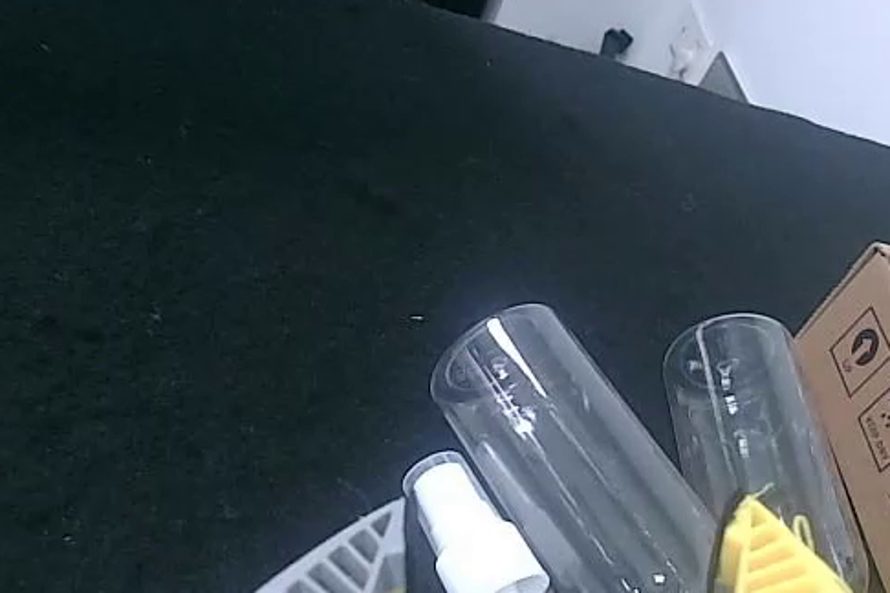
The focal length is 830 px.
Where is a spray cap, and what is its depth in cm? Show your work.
Location: (491, 577)
Opposite edges: (438, 556), (508, 521)
Size in pixels = sqrt((508 - 438)^2 + (556 - 521)^2) = 78 px
True size ≈ 1.8 cm
Depth = focal length * true size / size in pixels = 830 * 1.8 / 78 = 19.2 cm
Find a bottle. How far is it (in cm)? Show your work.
Location: (618, 528)
Opposite edges: (539, 557), (668, 457)
Size in pixels = sqrt((668 - 539)^2 + (557 - 457)^2) = 163 px
True size ≈ 4.0 cm
Depth = focal length * true size / size in pixels = 830 * 4.0 / 163 = 20.4 cm
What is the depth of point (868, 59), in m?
1.14
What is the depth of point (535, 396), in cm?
20.7
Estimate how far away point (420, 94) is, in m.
0.33
